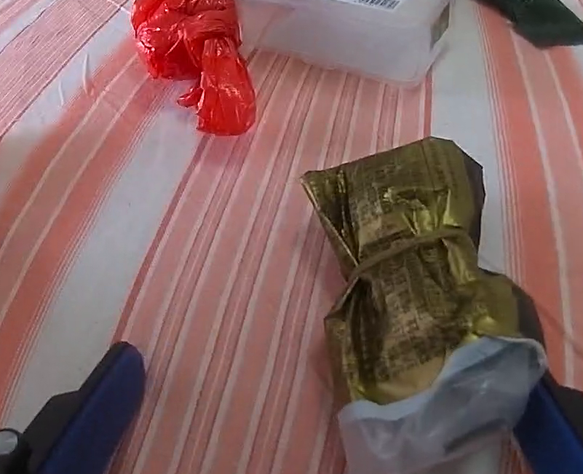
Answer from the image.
how far pixel (443, 428) from pixel (472, 361)
Report lengths in mm.
About 16 millimeters
Looking at this photo, is pixel (113, 265) or pixel (472, 361) farther from where the picture was taken?
Pixel (113, 265)
What is the distance between the camera and pixel (25, 85)? Report lengths in mm.
About 210 millimeters
Find the depth of pixel (536, 168). Report lengths in mm.
About 147 millimeters
